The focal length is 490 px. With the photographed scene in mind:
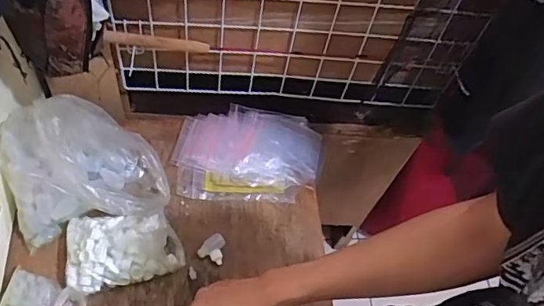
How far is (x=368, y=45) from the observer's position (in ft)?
2.778

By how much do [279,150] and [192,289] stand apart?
289mm

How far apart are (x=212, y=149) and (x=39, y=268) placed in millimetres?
343

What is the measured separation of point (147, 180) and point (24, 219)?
196mm

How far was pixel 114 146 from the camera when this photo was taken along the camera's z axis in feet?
2.528

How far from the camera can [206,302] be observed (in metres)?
0.564

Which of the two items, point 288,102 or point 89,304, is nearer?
point 89,304

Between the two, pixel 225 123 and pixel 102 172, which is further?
pixel 225 123

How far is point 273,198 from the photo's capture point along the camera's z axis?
82.0cm

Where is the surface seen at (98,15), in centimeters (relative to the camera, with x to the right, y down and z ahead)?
(-21.8, -17.0, 61.0)

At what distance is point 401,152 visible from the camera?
109.0 cm

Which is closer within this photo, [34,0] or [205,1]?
[34,0]

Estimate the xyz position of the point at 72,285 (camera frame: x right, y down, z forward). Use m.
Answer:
(-0.289, 0.192, 0.665)

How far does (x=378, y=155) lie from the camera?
110.3cm

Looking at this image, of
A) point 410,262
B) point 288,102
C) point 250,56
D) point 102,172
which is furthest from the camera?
point 288,102

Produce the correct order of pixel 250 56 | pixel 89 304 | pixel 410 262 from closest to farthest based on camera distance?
pixel 410 262, pixel 89 304, pixel 250 56

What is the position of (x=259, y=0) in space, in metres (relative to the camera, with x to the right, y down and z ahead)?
(-0.023, -0.232, 0.780)

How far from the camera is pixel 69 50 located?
2.057 feet

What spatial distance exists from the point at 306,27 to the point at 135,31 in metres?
0.279

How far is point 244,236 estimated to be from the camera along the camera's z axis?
30.53 inches

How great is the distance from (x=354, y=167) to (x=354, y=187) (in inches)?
2.96

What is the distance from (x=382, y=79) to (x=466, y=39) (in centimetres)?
14.4

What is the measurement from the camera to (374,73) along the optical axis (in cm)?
90.1
